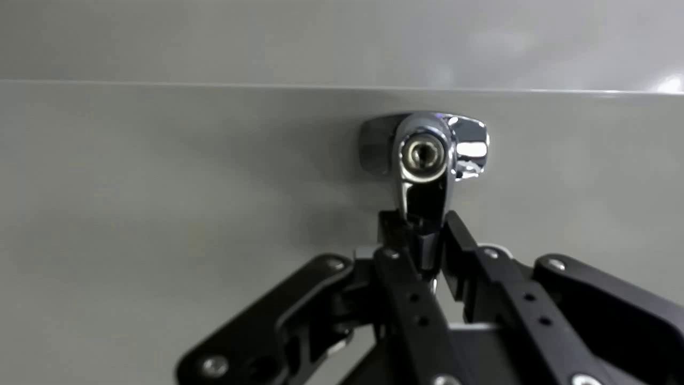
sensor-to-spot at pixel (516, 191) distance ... 7.3 inches.
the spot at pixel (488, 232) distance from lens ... 7.4 inches.
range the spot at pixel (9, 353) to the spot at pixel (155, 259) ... 3.8 inches.
